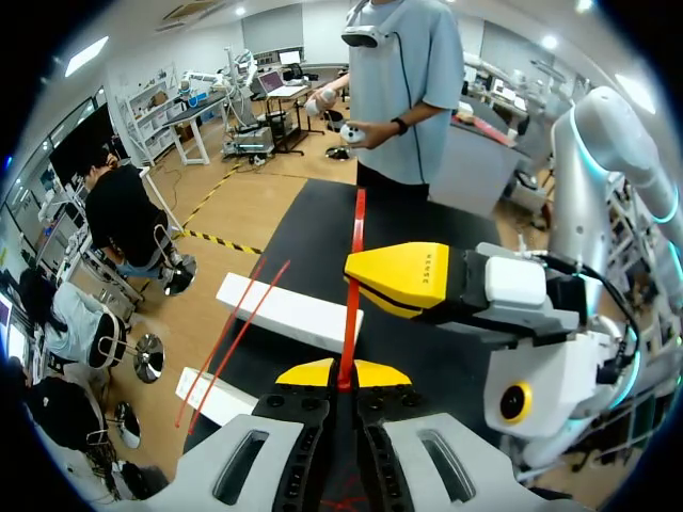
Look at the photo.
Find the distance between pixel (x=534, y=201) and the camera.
Pixel (x=534, y=201) sits about 65.0 in away.
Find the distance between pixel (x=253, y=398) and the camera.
Pixel (x=253, y=398) sits about 14.2 in away.
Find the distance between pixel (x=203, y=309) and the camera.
Pixel (x=203, y=309) sits about 50.9 in away.
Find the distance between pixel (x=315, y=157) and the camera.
Pixel (x=315, y=157) sits about 89.2 in away.
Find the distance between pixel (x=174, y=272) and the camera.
Pixel (x=174, y=272) sits about 51.7 in away.
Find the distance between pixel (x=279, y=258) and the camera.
Pixel (x=279, y=258) sits about 22.4 in away.
